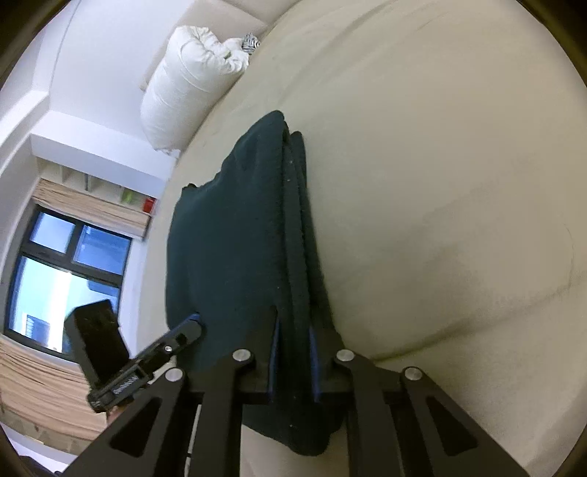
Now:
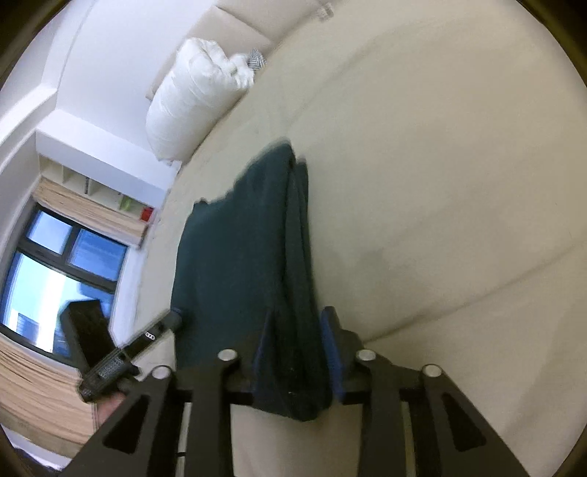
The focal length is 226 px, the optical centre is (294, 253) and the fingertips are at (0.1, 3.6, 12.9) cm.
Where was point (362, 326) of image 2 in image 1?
[377, 340]
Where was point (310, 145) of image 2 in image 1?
[307, 120]
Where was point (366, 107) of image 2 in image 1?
[367, 74]
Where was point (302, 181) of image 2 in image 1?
[300, 157]
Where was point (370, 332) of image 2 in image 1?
[387, 349]
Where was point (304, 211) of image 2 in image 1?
[303, 192]
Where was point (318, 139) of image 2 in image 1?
[315, 113]
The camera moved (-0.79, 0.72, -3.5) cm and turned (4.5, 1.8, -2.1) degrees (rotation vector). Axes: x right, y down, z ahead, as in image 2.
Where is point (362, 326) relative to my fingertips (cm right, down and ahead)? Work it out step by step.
In image 1: (377, 340)
Lens distortion: large, but it mostly cancels out here
Without the rotation = (377, 340) rotated by (-4.5, -1.8, 2.1) degrees = (368, 363)
Disparity in y = 363 − 326 = 37 px
Pixels from centre = 363 − 253 = 110 px
Depth = (focal length × move down − pixels from centre × move ahead) / disparity = (226 × 0.72 − 110 × (-3.5)) / 37 = (162.72 − (-385)) / 37 = 547.72 / 37 = 14.8 cm
Right of the camera ≈ 4.8 cm
Down from the camera ≈ 5.2 cm
From the fingertips = (right, down, depth) − fingertips = (4.8, 5.2, 14.8) − (0.1, 3.6, 12.9) = (4.7, 1.6, 1.9) cm
Between the fingers? no
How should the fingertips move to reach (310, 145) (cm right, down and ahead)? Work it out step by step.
In image 1: (307, 120)
Lens distortion: too large to triangulate
Depth ≈ 27.7 cm
Right of the camera ≈ 2.2 cm
Down from the camera ≈ -14.5 cm
From the fingertips = (right, down, depth) − fingertips = (2.2, -14.5, 27.7) − (0.1, 3.6, 12.9) = (2.1, -18.1, 14.8) cm
Between the fingers? no
